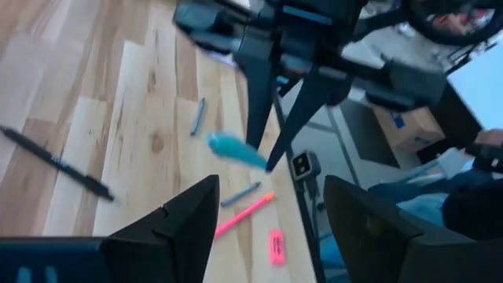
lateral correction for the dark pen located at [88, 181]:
left
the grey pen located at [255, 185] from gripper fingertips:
325 mm
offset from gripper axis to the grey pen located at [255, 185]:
7 mm to the left / 157 mm down
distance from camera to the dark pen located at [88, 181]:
298 mm
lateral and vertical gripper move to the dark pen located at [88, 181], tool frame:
205 mm to the left / 88 mm down
